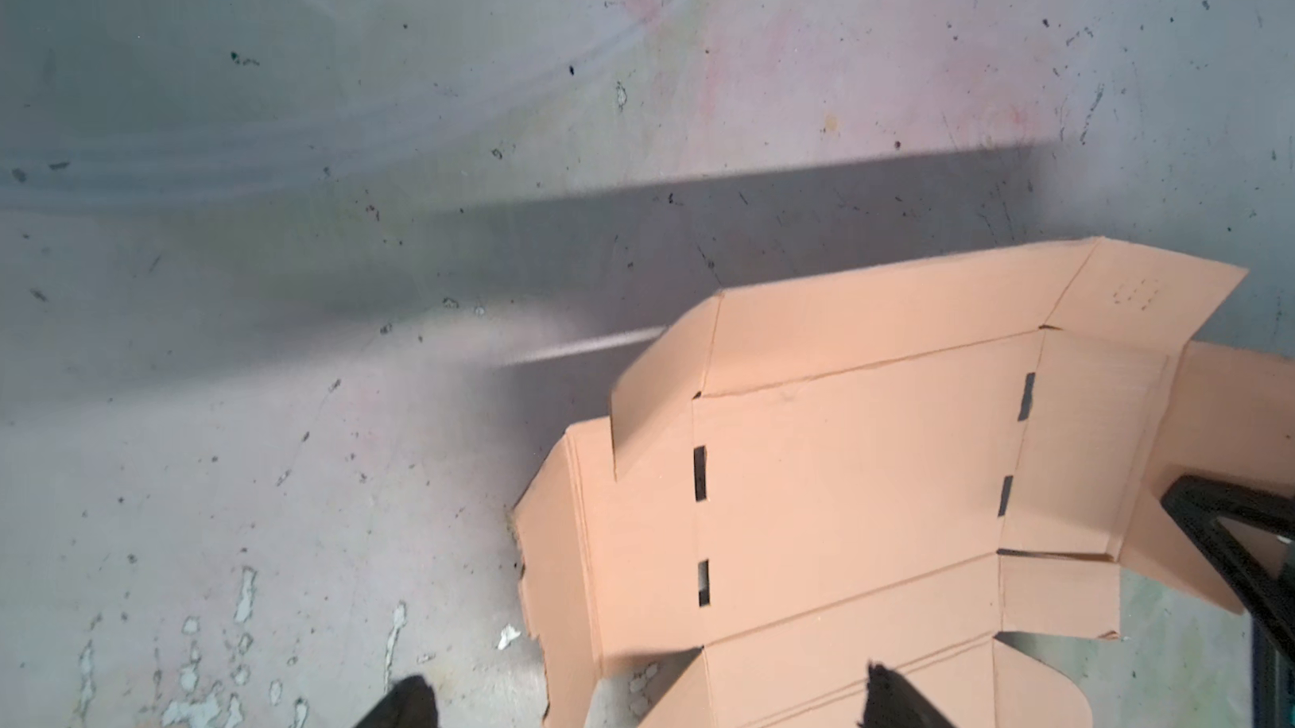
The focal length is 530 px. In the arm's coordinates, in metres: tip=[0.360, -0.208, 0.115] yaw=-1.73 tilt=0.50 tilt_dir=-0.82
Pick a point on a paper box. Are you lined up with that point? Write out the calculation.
Paper box: at (875, 468)
Where the gripper would land: (567, 521)
Offset right in the image ≈ 0.126 m
Offset up in the image ≈ 0.006 m
Image right, in the arm's axes = (cos(yaw), sin(yaw)) = (cos(-1.73), sin(-1.73)) = (-0.159, -0.987)
Image up, in the arm's axes = (-sin(yaw), cos(yaw)) = (0.987, -0.159)
Move = offset right × image right + offset up × image up = 0.126 × (-0.159, -0.987) + 0.006 × (0.987, -0.159) = (-0.014, -0.125) m
Goal = tip + move = (0.360, -0.208) + (-0.014, -0.125) = (0.346, -0.333) m
Length of the move = √((-0.014)² + (-0.125)²) = 0.126 m
Lined up (within 0.02 m)? 0.126 ≥ 0.02, so no
